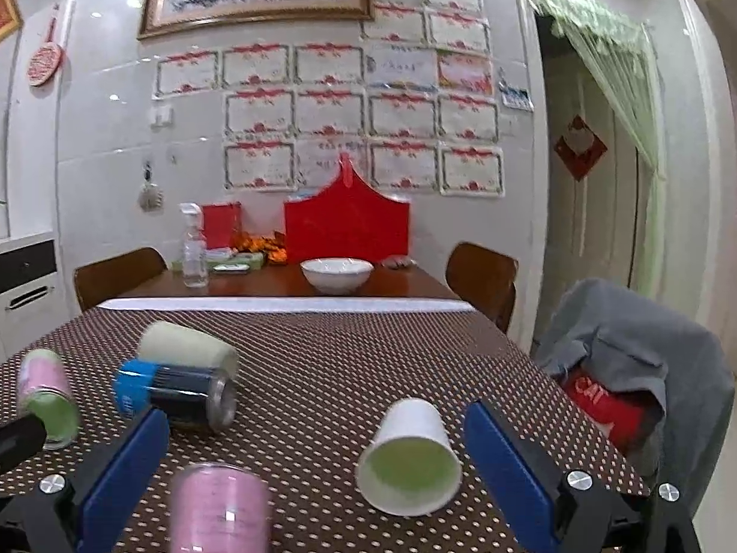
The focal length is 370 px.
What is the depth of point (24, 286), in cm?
119.1
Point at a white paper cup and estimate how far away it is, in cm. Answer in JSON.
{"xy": [409, 473], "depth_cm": 26.3}
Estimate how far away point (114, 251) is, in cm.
142.2
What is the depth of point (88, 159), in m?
1.313
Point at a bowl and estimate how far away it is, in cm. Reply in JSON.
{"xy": [332, 275], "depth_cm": 82.2}
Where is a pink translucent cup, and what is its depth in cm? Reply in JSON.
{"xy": [218, 502], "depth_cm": 19.2}
